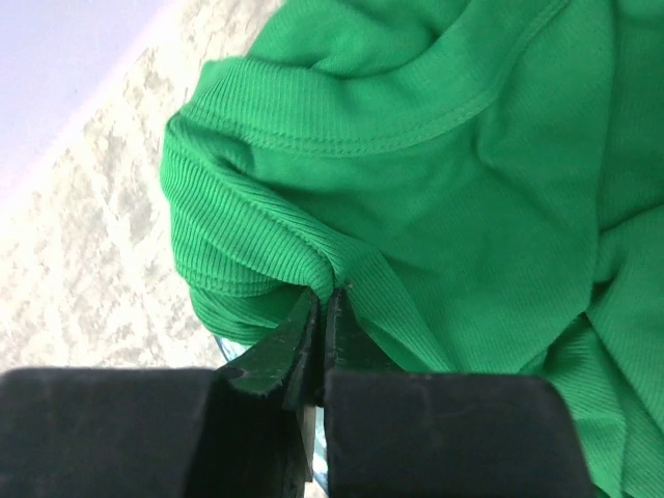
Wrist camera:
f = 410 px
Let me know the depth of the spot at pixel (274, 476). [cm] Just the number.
6.0
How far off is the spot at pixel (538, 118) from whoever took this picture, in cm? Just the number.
12.7
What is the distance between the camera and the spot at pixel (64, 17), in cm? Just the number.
23.9
